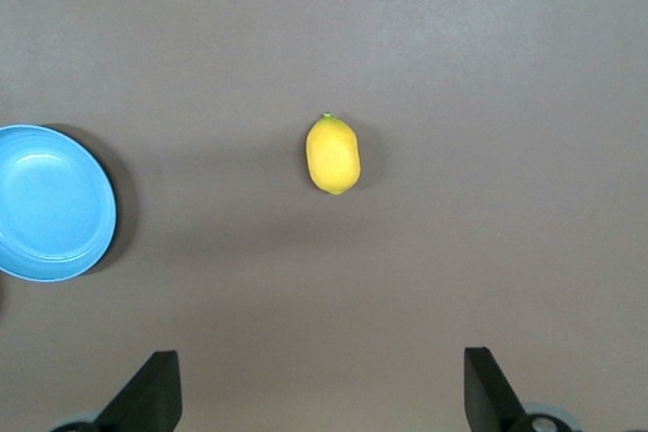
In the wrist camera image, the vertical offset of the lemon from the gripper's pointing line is four centimetres up.
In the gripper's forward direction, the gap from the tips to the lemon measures thirty-eight centimetres.
